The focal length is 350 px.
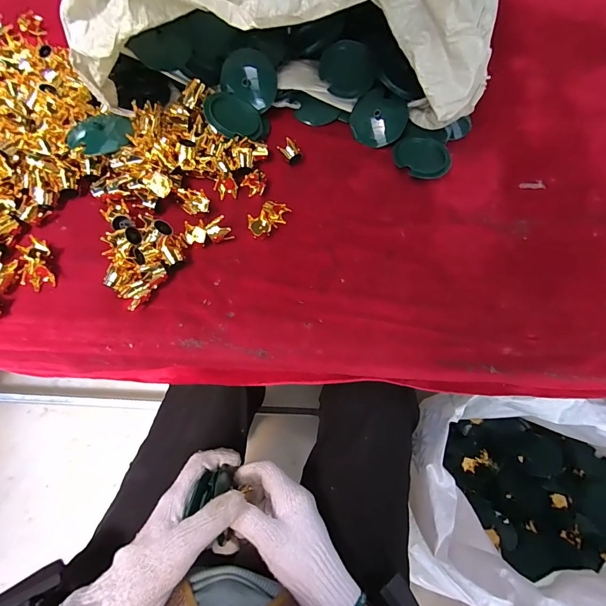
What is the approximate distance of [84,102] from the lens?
460 mm

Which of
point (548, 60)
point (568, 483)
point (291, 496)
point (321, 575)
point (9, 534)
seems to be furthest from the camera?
point (9, 534)

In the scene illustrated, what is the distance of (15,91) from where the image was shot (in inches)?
18.62

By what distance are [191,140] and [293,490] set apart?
0.429 m

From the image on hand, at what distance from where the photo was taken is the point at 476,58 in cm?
38.9

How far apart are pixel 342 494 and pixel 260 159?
0.416m

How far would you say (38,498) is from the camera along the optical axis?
0.924 metres

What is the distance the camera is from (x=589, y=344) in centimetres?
37.8

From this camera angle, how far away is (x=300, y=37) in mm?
503

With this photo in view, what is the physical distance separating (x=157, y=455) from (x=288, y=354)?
204 mm

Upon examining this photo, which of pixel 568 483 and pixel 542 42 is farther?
pixel 568 483

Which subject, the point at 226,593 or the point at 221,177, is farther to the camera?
the point at 221,177

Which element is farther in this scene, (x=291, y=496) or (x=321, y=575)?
(x=291, y=496)

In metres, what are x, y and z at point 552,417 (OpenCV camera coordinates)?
(0.371, 0.171, 0.522)

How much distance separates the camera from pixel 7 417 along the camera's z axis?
1.005 metres

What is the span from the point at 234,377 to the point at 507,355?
0.308m

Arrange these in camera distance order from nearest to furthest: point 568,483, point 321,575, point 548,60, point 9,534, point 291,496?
point 321,575 → point 291,496 → point 548,60 → point 568,483 → point 9,534

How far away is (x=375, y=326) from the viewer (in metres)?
0.380

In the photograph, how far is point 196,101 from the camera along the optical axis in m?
0.464

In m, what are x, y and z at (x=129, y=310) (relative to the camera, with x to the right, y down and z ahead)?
(-0.184, 0.008, 0.374)

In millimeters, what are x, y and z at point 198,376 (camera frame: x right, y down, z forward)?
(-128, 90, 431)

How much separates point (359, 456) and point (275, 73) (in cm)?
49.1

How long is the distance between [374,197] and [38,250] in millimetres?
391
